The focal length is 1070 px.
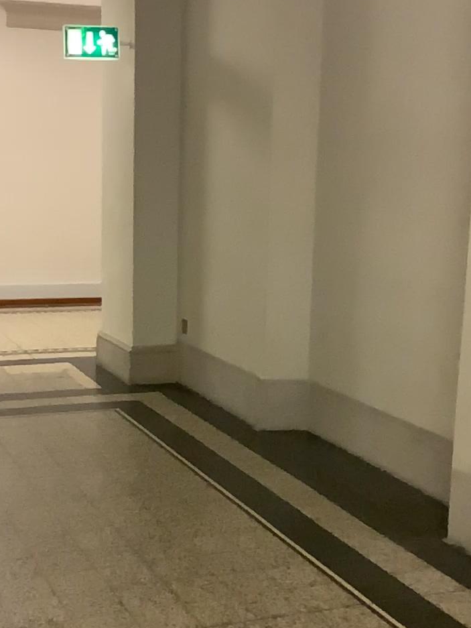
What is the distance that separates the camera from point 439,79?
4817 millimetres

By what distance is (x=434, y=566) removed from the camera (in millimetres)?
4091

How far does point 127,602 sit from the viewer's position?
3.69 meters

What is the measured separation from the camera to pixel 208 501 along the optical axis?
4.81 metres

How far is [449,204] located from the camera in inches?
192

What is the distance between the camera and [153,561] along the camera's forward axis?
4.08 m

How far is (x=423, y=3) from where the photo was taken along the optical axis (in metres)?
4.85
